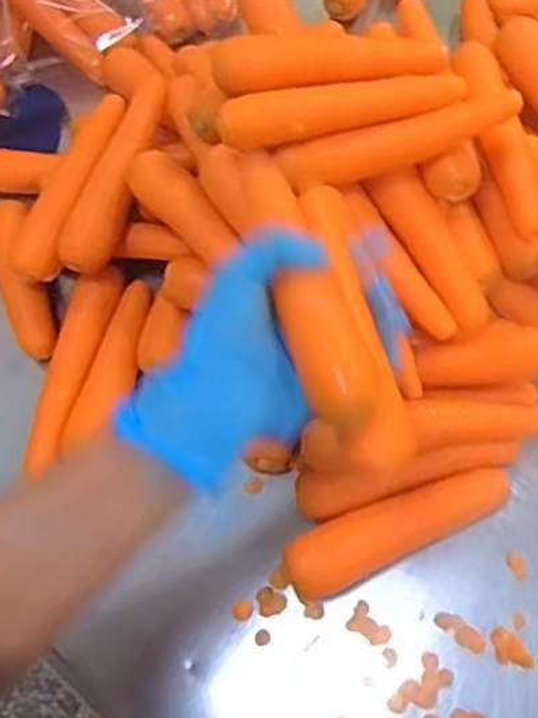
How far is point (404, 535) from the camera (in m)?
0.55
